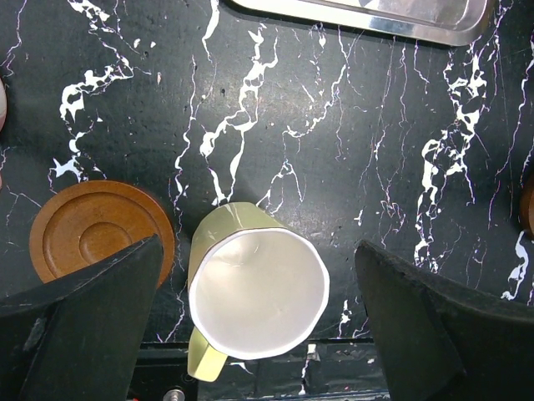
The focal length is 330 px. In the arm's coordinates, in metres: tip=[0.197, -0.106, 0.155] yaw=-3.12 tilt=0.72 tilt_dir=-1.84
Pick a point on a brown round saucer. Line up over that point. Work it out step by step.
Brown round saucer: pixel (93, 219)
Where the gripper would land: (243, 225)
Offset right in the picture ≈ -0.102 m
Offset up in the picture ≈ -0.015 m
Picture right, in the arm's axes = (cos(yaw), sin(yaw)) = (cos(-3.12), sin(-3.12)) = (-1.000, -0.022)
Picture up, in the arm's axes = (-sin(yaw), cos(yaw)) = (0.022, -1.000)
Move = offset right × picture right + offset up × picture up = -0.102 × (-1.000, -0.022) + (-0.015) × (0.022, -1.000) = (0.102, 0.017) m
New position = tip + move = (0.197, -0.106) + (0.102, 0.017) = (0.299, -0.089) m
Length of the move = √(0.102² + 0.017²) = 0.103 m
Lined up already (within 0.02 m)? 0.103 ≥ 0.02, so no
